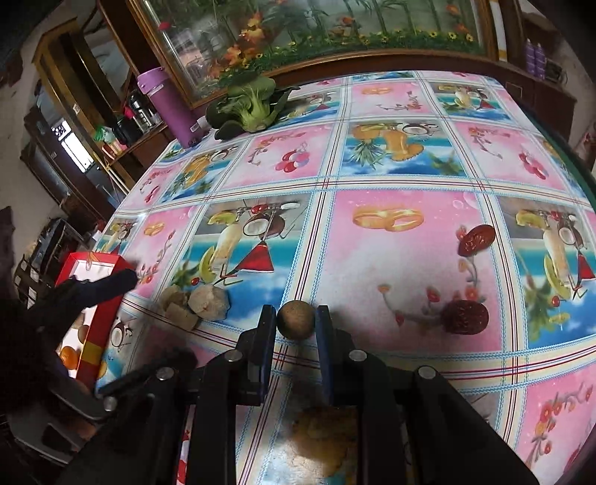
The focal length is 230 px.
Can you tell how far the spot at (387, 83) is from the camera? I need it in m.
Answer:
It's about 0.31 m away.
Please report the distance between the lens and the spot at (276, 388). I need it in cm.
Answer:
The spot at (276, 388) sits about 12 cm away.
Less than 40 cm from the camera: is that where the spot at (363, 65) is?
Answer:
nope
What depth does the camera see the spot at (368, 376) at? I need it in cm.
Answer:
The camera is 7 cm from the spot at (368, 376).
